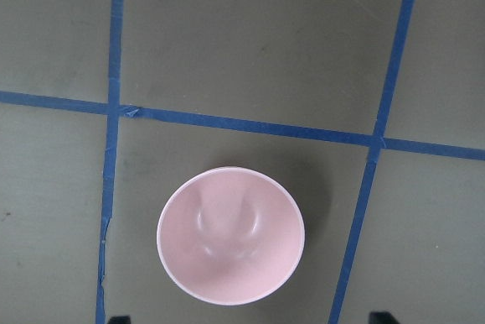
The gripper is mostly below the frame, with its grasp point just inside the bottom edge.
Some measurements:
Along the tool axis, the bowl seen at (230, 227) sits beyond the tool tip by 20.6 cm.
